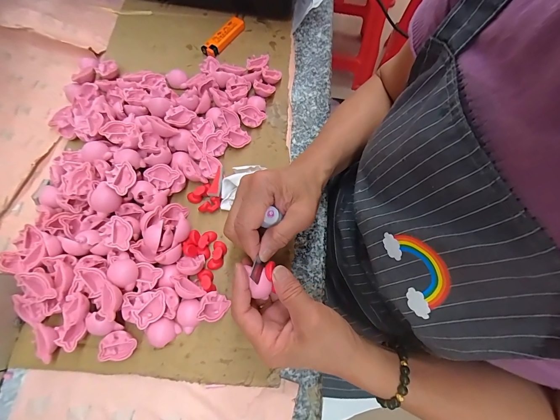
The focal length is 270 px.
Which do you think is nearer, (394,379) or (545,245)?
(545,245)

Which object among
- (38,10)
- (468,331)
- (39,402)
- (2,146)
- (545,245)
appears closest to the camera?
(545,245)

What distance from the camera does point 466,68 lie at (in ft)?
0.624

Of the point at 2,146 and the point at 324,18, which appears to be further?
the point at 324,18

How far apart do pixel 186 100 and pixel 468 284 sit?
0.346 meters

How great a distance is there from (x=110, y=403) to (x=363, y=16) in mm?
1944

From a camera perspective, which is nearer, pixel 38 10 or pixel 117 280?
pixel 117 280

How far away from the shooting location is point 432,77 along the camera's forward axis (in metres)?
0.212

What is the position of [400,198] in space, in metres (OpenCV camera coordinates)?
(0.101, -0.010, 0.230)

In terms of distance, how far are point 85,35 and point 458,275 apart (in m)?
0.567

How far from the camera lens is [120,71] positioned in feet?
1.277

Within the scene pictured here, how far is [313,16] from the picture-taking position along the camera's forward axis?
1.536 ft

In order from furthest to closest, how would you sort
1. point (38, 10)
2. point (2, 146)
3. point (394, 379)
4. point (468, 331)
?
point (38, 10), point (2, 146), point (394, 379), point (468, 331)

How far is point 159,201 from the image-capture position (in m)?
0.304

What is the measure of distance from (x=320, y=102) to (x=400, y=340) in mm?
336

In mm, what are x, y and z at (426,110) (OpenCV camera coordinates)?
(111, -76, 207)

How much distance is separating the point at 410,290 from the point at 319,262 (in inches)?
4.48

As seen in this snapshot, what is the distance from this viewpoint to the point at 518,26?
0.159 meters

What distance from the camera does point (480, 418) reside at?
22.5cm

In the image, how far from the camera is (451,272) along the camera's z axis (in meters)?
0.189

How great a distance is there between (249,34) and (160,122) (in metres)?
0.230

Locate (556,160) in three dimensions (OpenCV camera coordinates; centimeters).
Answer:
(14.1, -2.5, 13.9)

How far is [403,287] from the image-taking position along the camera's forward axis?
21.8 cm
